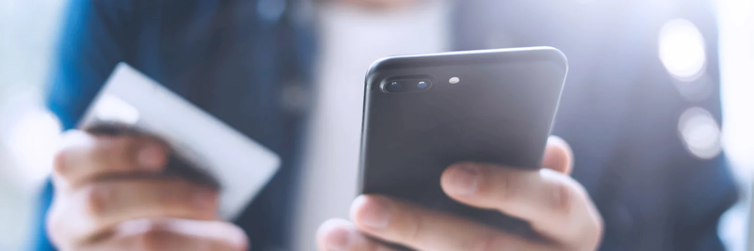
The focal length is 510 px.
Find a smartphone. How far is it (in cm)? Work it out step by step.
Pixel: (457, 120)
Opposite edges: (360, 160), (564, 80)
Span in pixels = sqrt((564 - 360)^2 + (160 - 80)^2) = 219 px
Physical span: about 8.5 cm
Depth = focal length * physical span / span in pixels = 510 * 8.5 / 219 = 19.8 cm
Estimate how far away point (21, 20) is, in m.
0.32
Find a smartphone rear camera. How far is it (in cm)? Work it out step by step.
Pixel: (407, 85)
Opposite edges: (382, 86), (431, 84)
Span in pixels = sqrt((431 - 382)^2 + (86 - 84)^2) = 49 px
Physical span: about 1.7 cm
Depth = focal length * physical span / span in pixels = 510 * 1.7 / 49 = 17.7 cm
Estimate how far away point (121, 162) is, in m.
0.23
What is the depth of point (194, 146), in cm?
24.6
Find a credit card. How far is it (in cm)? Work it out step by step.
Pixel: (186, 135)
Opposite edges: (105, 84), (265, 184)
Span in pixels = sqrt((265 - 105)^2 + (184 - 84)^2) = 189 px
Physical span: about 9.0 cm
Depth = focal length * physical span / span in pixels = 510 * 9.0 / 189 = 24.3 cm
